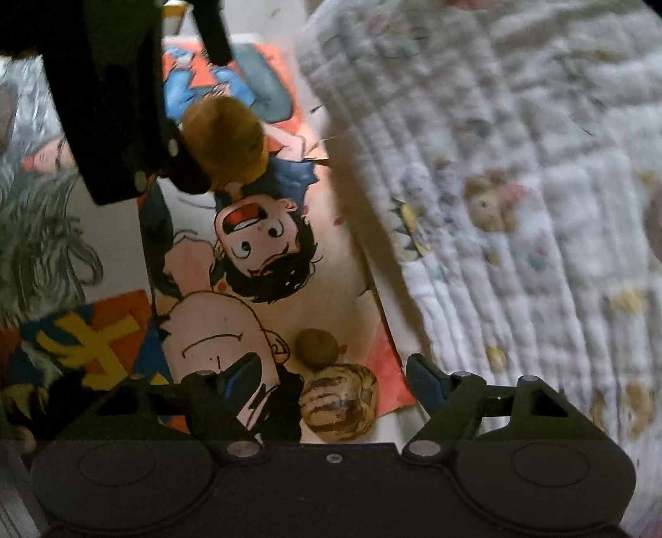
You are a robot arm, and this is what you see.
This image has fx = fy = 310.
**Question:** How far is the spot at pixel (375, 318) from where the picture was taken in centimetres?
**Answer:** 22.7 cm

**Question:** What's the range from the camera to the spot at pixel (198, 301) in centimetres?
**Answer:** 17.8 cm

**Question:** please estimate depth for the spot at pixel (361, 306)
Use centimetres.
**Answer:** 22.9 cm

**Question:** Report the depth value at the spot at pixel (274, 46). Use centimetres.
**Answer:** 25.7 cm

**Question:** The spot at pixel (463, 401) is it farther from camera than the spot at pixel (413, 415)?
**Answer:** No

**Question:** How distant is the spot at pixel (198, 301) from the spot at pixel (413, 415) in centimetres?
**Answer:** 18.5 cm

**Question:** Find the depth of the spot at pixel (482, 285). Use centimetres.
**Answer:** 14.3 cm

